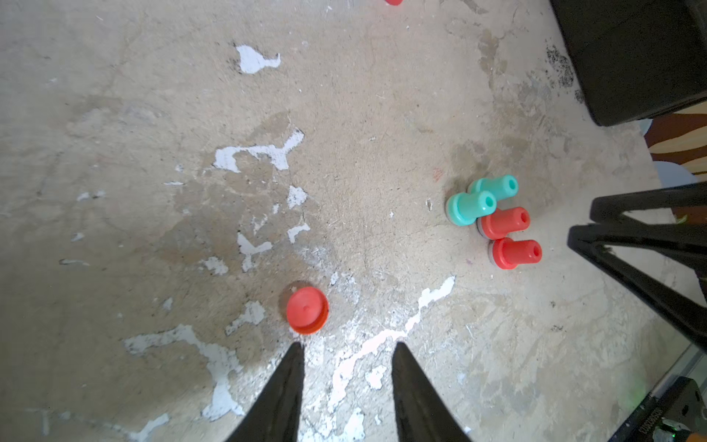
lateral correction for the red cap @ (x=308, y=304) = Left.
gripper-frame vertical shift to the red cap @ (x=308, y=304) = 0.031 m down.
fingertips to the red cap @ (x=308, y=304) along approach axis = 0.056 m.
